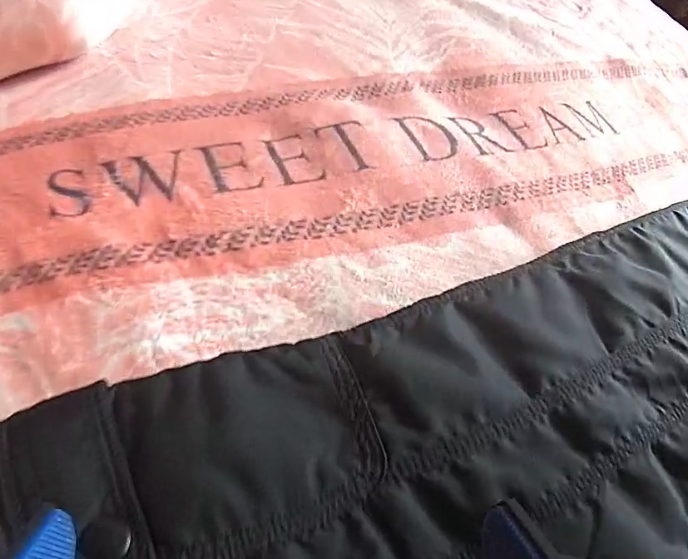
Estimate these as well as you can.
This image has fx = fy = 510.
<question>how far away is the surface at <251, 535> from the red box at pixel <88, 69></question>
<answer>I can't spot any red box.</answer>
<question>Estimate the true distance between the black quilted padded pants at pixel <447, 482> and the surface at <286, 104>.</question>
<answer>0.222 metres</answer>
